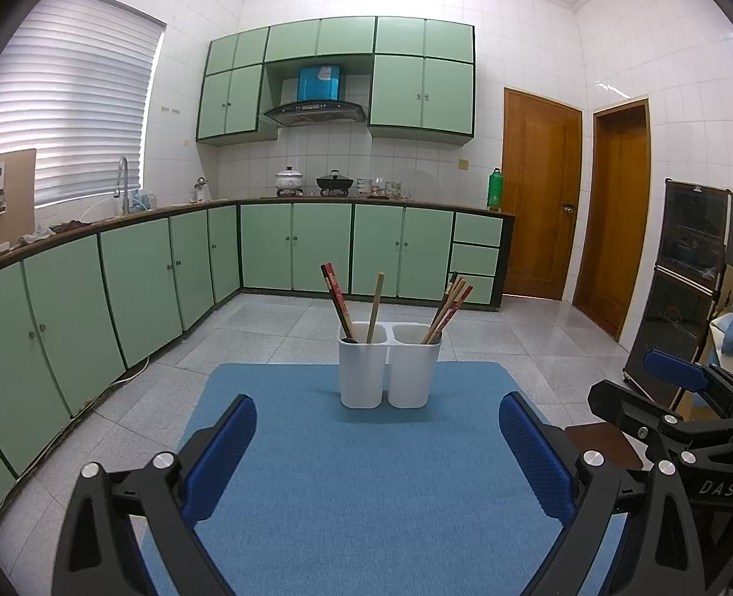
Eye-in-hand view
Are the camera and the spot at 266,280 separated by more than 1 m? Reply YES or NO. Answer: YES.
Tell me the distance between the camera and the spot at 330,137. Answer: About 2.40 m.
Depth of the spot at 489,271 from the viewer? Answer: About 2.13 m.
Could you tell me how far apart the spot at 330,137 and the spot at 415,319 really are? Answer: About 1.74 m.
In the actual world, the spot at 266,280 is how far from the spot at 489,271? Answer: About 1.74 m.
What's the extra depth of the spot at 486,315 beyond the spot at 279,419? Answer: About 1.74 m.
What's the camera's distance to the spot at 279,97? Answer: About 2.25 m.
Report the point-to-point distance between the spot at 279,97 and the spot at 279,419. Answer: About 2.82 m.
